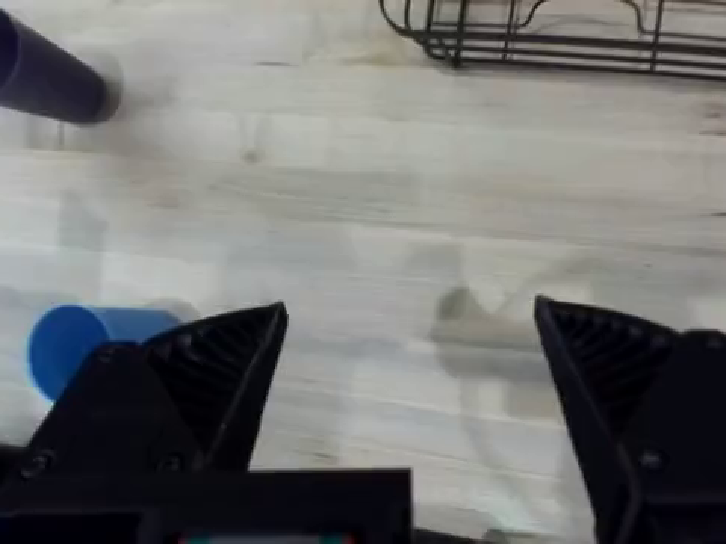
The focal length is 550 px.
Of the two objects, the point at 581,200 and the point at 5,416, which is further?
the point at 5,416

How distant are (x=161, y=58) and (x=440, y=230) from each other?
1.016 ft

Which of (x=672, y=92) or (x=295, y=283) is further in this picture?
(x=295, y=283)

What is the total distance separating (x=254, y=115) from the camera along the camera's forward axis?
1.639ft

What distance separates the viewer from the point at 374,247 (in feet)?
1.54

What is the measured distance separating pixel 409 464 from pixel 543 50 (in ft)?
1.17

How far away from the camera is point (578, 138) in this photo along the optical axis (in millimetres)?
424

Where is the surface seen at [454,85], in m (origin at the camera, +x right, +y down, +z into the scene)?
(0.076, -0.155, 0.452)

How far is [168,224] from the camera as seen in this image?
0.52 metres

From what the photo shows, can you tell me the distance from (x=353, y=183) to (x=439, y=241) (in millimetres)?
90

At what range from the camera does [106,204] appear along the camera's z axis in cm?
53.9

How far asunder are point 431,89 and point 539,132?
0.10 m

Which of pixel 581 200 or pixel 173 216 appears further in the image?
pixel 173 216

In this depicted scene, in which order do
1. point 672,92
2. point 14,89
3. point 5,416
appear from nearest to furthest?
point 672,92, point 14,89, point 5,416

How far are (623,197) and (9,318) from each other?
576 millimetres

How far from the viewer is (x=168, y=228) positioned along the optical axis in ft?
1.71

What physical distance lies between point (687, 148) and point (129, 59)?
49.6cm

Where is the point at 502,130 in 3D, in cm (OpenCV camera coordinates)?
(11.4, -11.5, 44.0)

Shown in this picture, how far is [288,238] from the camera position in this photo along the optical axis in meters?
0.49

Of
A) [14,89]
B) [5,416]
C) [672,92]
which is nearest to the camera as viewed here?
[672,92]

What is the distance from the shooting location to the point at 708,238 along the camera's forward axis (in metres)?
0.40

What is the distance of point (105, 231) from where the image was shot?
21.20 inches

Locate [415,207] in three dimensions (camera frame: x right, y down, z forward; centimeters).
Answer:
(4.4, -5.4, 45.9)
